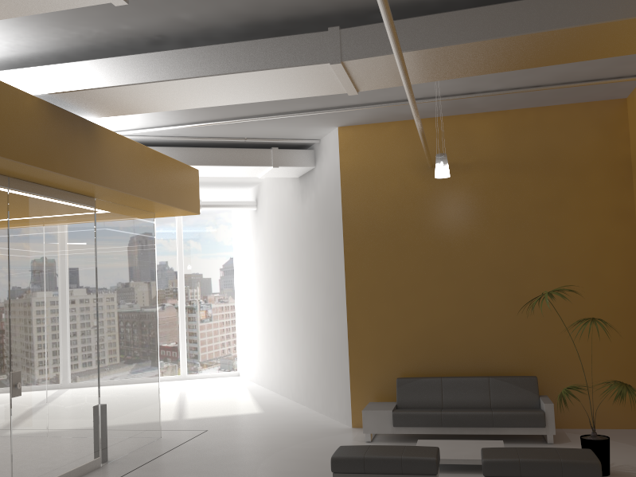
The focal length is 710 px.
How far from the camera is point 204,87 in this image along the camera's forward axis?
22.6 ft

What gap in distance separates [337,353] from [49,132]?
574cm

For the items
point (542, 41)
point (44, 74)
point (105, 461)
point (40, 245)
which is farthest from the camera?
point (105, 461)

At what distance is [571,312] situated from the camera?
9.89 meters

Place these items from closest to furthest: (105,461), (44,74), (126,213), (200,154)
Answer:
(44,74)
(105,461)
(126,213)
(200,154)

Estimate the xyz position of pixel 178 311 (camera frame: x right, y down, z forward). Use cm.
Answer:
(-353, 185, 1770)

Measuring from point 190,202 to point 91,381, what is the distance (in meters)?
3.20

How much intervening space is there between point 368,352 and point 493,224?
2583 mm

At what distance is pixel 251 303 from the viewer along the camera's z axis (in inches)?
653

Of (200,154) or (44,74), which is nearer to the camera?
(44,74)

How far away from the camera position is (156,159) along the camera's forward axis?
30.7ft

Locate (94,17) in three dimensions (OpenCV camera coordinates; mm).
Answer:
(-1985, -1963, 6214)

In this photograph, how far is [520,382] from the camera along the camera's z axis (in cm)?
959

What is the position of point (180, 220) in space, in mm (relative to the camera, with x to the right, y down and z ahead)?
(-3512, -466, 17871)

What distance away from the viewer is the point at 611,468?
7594mm

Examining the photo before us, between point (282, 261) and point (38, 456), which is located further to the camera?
point (282, 261)

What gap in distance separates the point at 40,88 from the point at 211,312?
11.6 m

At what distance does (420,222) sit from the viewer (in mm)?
10406

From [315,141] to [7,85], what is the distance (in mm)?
5948

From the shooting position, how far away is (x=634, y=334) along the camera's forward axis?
9715 millimetres

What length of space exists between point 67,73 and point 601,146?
280 inches

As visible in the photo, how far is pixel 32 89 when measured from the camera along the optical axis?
6.92 m

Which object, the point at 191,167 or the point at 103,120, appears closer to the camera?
the point at 103,120
